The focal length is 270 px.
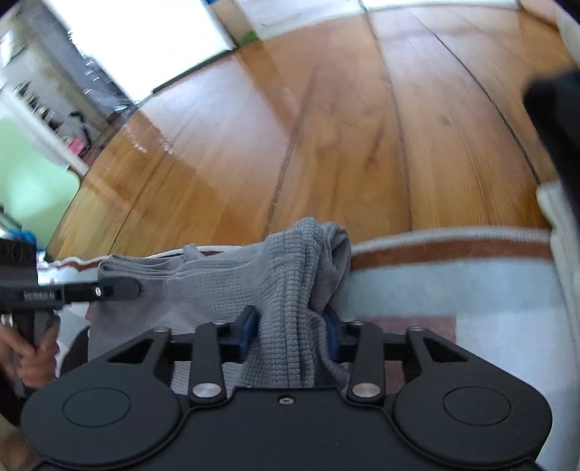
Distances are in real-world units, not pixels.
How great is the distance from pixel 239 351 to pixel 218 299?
7.4cm

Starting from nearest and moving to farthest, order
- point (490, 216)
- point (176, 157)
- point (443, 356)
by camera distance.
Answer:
1. point (443, 356)
2. point (490, 216)
3. point (176, 157)

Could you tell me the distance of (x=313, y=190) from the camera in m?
0.27

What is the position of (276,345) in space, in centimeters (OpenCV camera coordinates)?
(-0.3, 4.0, 11.3)

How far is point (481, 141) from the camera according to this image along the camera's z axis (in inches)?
8.11

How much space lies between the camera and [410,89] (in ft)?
0.96

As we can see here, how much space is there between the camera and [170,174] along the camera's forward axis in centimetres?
44.8

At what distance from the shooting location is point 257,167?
0.33 meters

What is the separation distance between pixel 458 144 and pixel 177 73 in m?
1.51

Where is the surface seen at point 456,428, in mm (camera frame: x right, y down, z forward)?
(36, 37, 38)

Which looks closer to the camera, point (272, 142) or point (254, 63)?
point (272, 142)

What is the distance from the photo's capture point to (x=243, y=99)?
50.0 cm

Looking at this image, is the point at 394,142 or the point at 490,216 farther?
the point at 394,142

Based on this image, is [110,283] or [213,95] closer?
[110,283]

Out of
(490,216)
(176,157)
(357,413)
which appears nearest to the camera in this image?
(357,413)

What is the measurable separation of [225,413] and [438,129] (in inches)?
12.44

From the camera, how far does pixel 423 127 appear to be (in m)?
0.25

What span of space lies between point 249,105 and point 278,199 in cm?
29.5

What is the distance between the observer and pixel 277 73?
0.51m

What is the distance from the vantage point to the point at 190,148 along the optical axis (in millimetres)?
474

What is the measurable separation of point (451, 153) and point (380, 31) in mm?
515

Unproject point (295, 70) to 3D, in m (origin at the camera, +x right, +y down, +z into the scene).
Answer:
(0.029, -0.394, 0.483)

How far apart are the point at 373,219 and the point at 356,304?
0.08m
